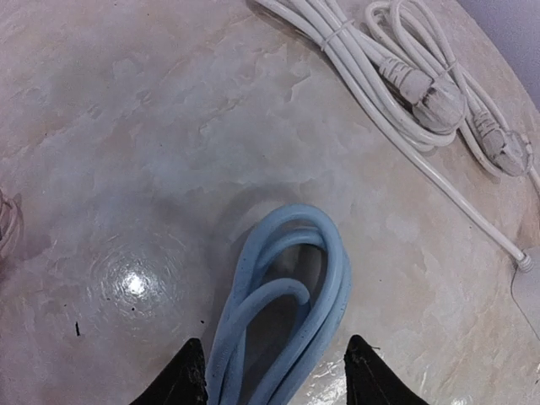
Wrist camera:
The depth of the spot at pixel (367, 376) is 70 mm.
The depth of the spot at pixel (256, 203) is 145 mm.
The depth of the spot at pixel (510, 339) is 167 mm.
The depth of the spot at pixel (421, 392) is 141 mm.
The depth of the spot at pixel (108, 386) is 107 mm.
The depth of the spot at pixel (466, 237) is 174 mm.
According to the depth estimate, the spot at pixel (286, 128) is 159 mm from the camera.
